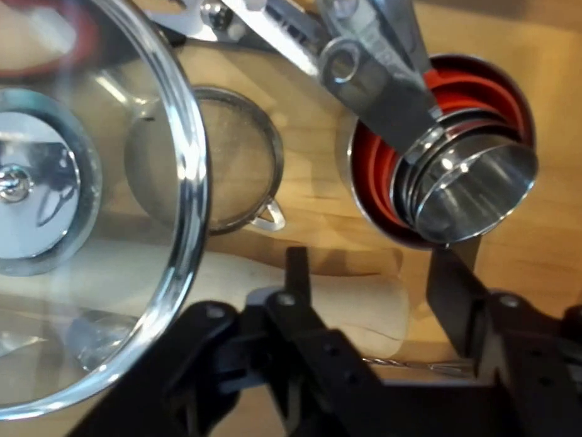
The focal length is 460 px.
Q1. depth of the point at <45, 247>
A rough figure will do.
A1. Approximately 18 centimetres.

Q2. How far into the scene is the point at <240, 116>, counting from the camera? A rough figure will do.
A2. Approximately 23 centimetres.

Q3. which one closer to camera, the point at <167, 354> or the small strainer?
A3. The point at <167, 354>.

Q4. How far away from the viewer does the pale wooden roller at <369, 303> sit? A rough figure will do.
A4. Approximately 23 centimetres.

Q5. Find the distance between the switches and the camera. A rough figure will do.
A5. No switches visible.

